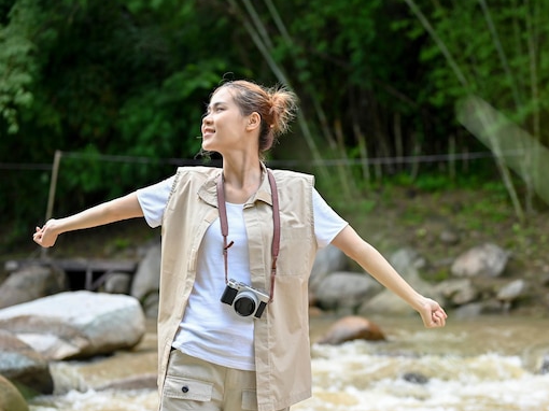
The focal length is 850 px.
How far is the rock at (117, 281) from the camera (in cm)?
978.9
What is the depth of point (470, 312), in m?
8.324
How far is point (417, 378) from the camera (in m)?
5.602
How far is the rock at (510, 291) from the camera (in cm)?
846.1
